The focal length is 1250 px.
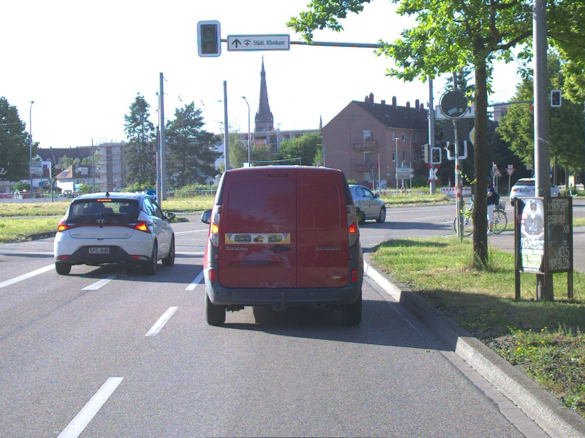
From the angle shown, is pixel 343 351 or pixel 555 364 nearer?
pixel 555 364

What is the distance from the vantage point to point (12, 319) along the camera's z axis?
1450 cm

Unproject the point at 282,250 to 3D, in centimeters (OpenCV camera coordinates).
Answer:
(-11, 33, 1309)

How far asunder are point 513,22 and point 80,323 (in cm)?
958

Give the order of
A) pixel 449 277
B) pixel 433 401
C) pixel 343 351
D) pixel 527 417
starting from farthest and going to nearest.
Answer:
1. pixel 449 277
2. pixel 343 351
3. pixel 433 401
4. pixel 527 417

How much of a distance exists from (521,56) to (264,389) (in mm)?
12466

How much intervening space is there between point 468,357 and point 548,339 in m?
0.88

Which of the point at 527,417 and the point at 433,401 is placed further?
the point at 433,401

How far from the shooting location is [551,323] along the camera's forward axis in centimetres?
1234

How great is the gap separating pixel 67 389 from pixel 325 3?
485 inches

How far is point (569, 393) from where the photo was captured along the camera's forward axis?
8.58 meters

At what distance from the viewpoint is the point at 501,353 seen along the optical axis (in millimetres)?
10721

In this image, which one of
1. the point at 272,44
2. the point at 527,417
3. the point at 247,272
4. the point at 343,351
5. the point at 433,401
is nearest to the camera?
the point at 527,417

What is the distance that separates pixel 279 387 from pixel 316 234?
351cm

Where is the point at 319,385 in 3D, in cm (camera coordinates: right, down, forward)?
(21, 132, 997)

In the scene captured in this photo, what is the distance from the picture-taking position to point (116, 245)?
2100 cm

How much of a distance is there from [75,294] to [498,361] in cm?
914

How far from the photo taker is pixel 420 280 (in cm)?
1829

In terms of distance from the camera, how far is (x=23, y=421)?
26.9 feet

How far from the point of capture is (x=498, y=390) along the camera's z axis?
9.68 meters

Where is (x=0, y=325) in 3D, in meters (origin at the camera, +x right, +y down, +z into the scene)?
(-3.23, 1.18, 13.87)

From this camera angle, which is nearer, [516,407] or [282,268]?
[516,407]

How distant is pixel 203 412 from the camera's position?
340 inches
